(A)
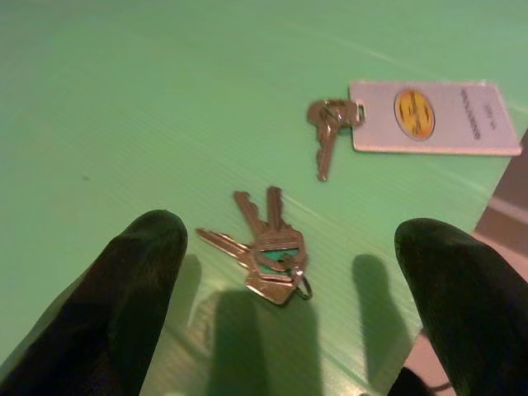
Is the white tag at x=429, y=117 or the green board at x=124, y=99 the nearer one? white tag
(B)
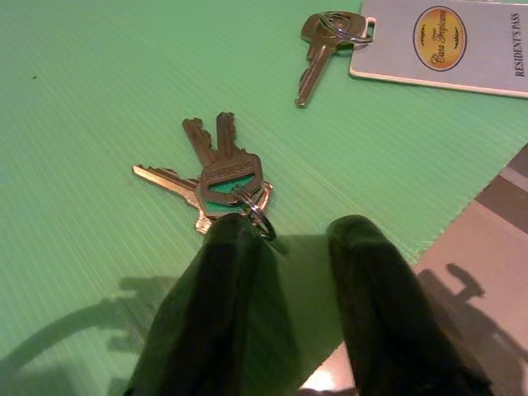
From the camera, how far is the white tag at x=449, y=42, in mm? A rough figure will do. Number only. 145
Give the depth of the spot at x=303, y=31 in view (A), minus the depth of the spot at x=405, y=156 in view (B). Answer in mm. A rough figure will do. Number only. 120
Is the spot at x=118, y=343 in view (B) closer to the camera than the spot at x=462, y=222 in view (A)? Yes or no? Yes.
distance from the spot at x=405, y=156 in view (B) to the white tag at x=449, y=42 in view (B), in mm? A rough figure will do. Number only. 63
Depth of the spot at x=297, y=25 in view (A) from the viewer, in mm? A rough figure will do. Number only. 250
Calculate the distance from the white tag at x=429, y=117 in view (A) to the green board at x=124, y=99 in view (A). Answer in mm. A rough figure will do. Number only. 195
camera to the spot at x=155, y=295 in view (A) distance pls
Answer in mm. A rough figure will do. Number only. 79
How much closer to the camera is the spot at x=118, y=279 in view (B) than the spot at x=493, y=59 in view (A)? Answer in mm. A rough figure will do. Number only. 96
